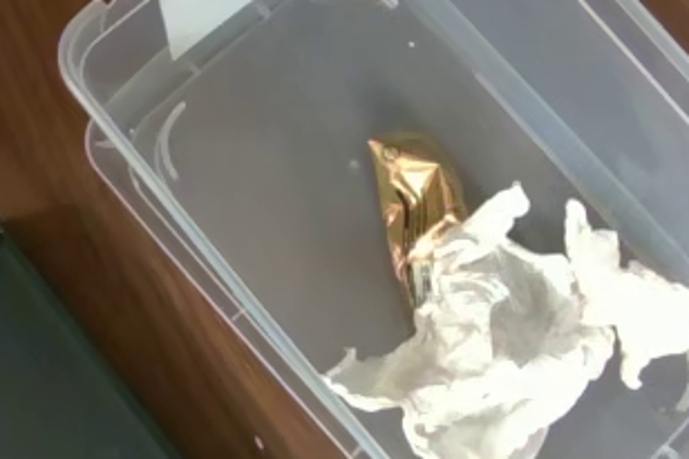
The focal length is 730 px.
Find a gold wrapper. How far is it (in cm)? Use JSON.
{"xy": [419, 184], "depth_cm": 33.5}
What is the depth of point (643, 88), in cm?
30.1
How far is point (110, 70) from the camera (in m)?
0.296
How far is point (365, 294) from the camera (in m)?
0.357
